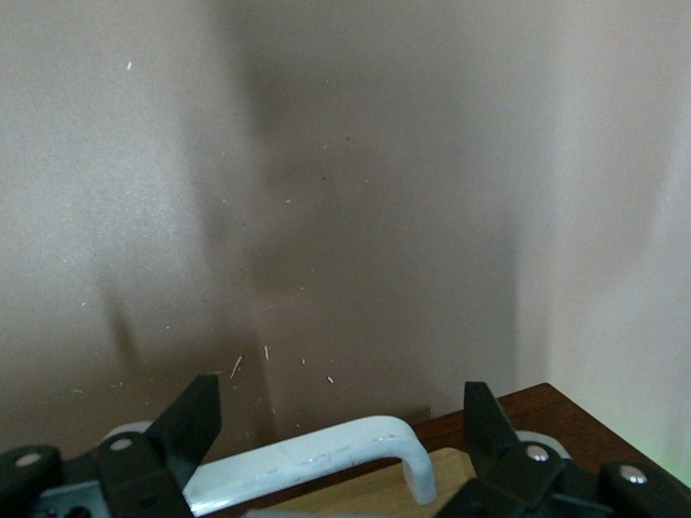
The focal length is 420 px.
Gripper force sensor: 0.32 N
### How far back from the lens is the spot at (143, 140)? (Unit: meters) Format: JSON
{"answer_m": 0.221}

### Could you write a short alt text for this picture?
A curved white handle sits between two black gripper fingers, near wooden pieces and a speckled grey-brown surface.

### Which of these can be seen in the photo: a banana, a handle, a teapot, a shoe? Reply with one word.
Handle

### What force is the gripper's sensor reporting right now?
The gripper force sensor reports 0.32 N.

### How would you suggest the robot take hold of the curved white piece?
Close the fingers gently around its straight bar and keep a steady grip, since its glossy surface could be slippery.

